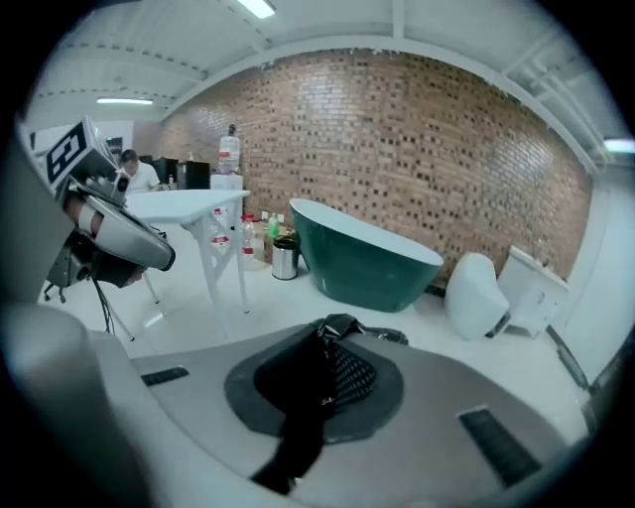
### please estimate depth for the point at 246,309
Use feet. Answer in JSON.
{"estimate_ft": 2.9}

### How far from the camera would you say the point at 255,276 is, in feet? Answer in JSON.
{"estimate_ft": 4.2}

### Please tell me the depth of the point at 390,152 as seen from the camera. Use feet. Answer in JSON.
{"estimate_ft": 3.7}

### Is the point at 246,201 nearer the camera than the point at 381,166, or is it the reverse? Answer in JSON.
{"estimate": "point at 381,166"}

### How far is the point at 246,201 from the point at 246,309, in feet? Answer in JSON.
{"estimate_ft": 4.9}

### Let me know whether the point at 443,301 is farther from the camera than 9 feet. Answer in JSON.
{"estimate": false}

